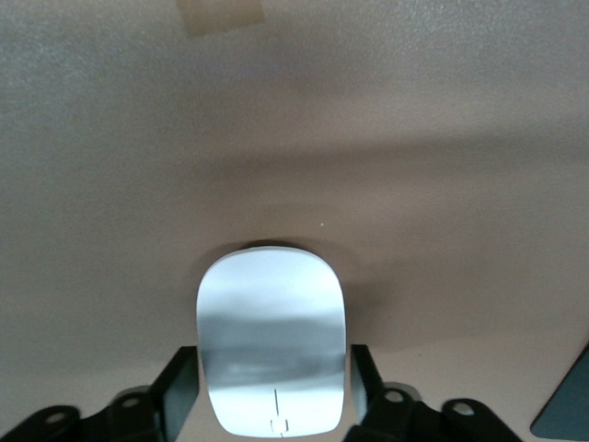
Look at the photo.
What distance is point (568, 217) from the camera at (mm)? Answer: about 136 millimeters
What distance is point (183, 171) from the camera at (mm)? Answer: about 124 millimeters
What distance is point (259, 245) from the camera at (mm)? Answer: about 139 millimeters
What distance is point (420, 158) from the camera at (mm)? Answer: about 124 millimeters
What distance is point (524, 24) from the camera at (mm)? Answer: about 105 millimeters
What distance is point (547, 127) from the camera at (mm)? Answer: about 120 millimeters
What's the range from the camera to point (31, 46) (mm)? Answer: about 105 millimeters
